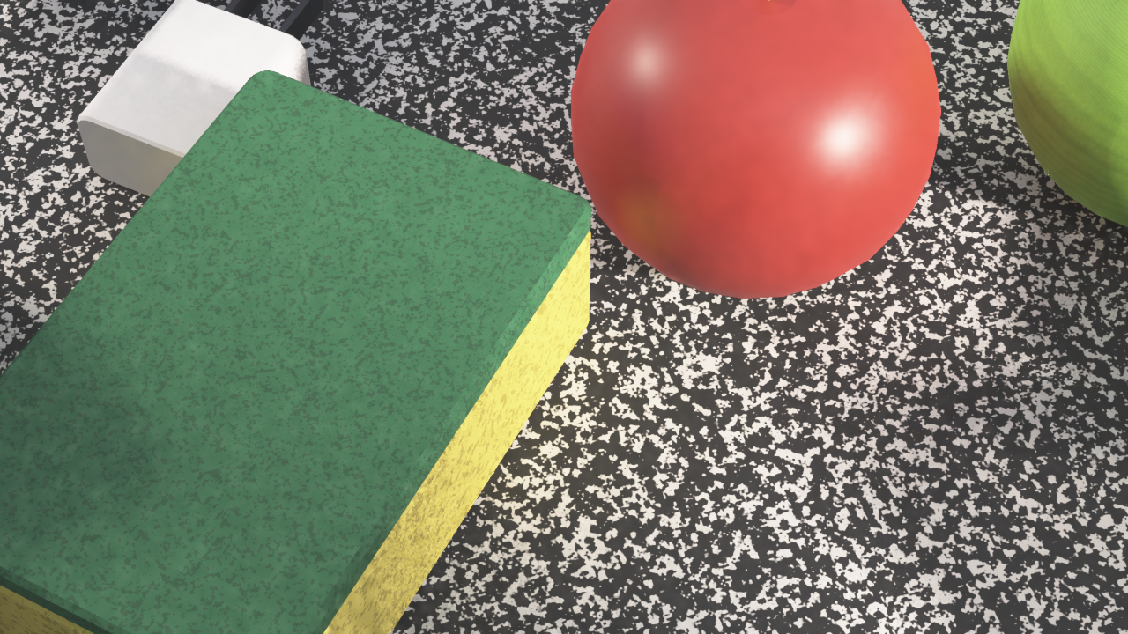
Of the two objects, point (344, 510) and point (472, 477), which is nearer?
point (344, 510)

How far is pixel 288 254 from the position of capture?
13.01 inches

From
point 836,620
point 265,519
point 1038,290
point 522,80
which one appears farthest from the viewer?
point 522,80

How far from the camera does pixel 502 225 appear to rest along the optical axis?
1.096 ft

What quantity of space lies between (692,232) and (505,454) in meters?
0.053

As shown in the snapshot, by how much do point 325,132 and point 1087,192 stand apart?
0.138 meters

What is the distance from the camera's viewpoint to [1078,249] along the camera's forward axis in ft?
1.232

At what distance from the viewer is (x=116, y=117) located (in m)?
0.370

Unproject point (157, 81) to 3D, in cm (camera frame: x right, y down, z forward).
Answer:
(-7.8, -4.5, 37.6)

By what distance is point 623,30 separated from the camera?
1.106 feet

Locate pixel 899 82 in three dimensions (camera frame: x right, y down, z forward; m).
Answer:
(0.057, -0.040, 0.331)

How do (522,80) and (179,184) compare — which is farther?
(522,80)

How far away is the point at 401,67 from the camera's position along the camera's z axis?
403 mm

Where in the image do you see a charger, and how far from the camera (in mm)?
(184, 85), 375 mm

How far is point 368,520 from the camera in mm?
300

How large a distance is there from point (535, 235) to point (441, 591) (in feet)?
0.205

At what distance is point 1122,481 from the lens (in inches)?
13.61
